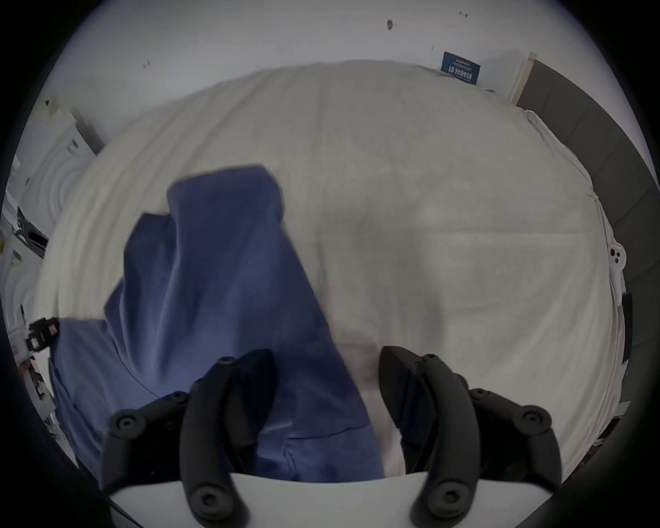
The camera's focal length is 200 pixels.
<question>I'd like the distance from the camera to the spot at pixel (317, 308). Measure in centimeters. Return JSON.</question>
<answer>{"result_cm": 11.3}</answer>
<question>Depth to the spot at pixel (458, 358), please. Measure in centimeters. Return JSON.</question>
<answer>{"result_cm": 9.7}</answer>
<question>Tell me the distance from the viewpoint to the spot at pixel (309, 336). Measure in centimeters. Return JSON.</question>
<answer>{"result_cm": 11.1}</answer>
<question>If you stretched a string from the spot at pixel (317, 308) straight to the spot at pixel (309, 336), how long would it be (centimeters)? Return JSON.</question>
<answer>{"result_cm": 1.8}</answer>
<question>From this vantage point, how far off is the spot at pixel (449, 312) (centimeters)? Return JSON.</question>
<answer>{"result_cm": 10.8}</answer>
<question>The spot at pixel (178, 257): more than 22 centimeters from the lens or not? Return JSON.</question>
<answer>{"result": false}</answer>
